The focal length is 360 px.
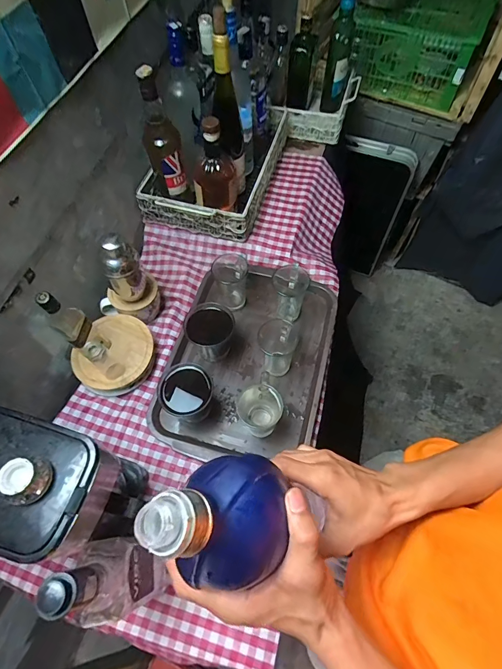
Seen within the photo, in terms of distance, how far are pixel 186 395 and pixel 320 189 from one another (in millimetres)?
607

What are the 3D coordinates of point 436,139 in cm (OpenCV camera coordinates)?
(57.9, -60.8, 112.6)

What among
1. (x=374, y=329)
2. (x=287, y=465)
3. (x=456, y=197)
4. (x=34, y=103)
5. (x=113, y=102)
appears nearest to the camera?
(x=287, y=465)

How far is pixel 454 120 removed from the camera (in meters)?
1.07

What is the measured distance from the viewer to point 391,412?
1.33 m

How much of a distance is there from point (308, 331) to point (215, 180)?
369 mm

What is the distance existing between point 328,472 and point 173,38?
76.0 cm

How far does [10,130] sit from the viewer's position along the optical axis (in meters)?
0.48

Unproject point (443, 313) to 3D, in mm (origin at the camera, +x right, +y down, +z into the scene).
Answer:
(814, -88, 1525)

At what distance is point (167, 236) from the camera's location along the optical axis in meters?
0.84

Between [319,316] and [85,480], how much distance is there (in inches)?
20.87

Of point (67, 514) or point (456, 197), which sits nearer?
point (67, 514)

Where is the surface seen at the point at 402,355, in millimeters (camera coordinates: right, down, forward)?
(607, 85, 1450)

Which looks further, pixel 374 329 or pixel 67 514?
pixel 374 329

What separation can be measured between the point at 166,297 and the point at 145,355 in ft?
0.53

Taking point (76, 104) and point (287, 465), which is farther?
point (76, 104)

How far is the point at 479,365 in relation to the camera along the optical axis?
1.42m

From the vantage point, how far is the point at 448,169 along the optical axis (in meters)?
1.18

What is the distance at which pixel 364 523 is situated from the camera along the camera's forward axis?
0.31 metres

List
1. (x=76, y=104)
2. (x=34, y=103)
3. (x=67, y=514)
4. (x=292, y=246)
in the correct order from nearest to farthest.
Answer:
(x=67, y=514), (x=34, y=103), (x=76, y=104), (x=292, y=246)

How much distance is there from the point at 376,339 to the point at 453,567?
1236 mm

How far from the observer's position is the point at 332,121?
0.93 m

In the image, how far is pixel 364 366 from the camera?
4.632 ft
